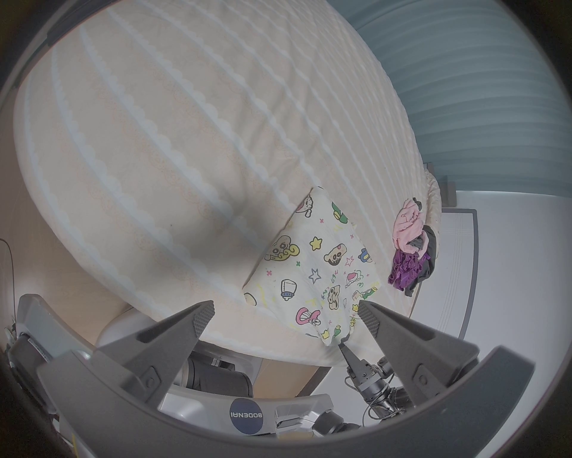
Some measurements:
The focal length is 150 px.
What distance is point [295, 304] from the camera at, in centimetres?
21.9 centimetres
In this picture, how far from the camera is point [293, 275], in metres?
0.210 metres
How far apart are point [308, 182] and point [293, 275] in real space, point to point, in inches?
6.3 inches
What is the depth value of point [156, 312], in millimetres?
145 millimetres
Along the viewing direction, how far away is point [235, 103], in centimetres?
18.4 centimetres
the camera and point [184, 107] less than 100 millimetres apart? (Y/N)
N
